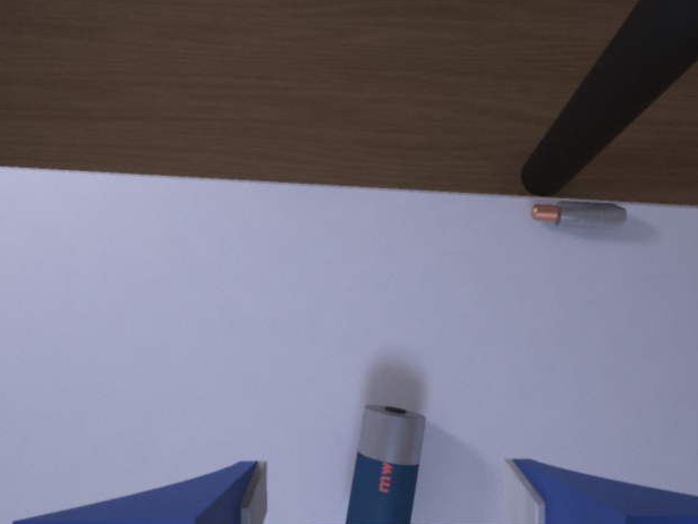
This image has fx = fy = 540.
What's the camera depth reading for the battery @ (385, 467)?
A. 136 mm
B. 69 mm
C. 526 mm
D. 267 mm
D
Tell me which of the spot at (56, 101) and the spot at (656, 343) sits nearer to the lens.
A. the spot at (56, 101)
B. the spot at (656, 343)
B
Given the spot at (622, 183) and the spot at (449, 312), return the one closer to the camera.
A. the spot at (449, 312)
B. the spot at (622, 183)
A
